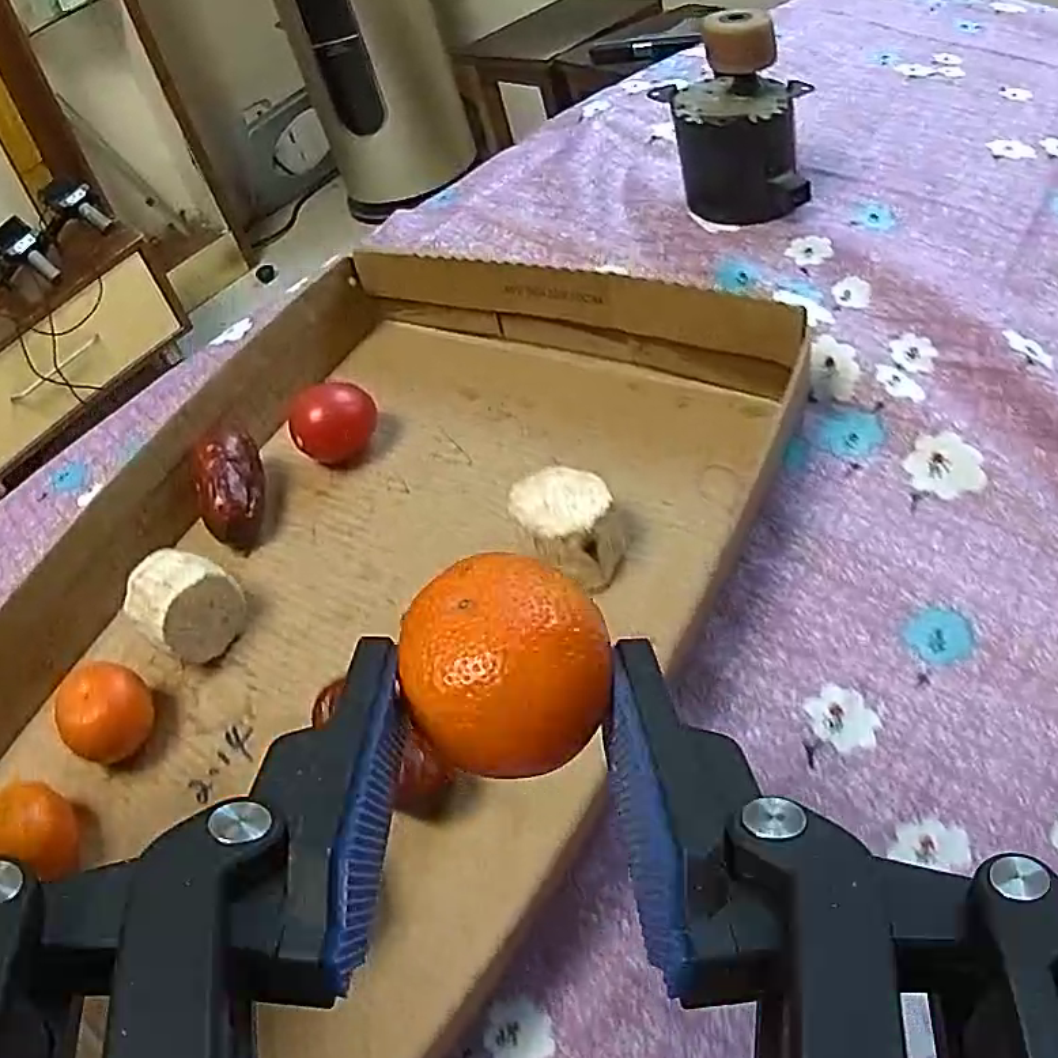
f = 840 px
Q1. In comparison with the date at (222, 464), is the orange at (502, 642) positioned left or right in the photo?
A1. Right.

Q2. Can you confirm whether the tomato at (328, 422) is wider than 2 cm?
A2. Yes.

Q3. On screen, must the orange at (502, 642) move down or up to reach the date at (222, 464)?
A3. Up.

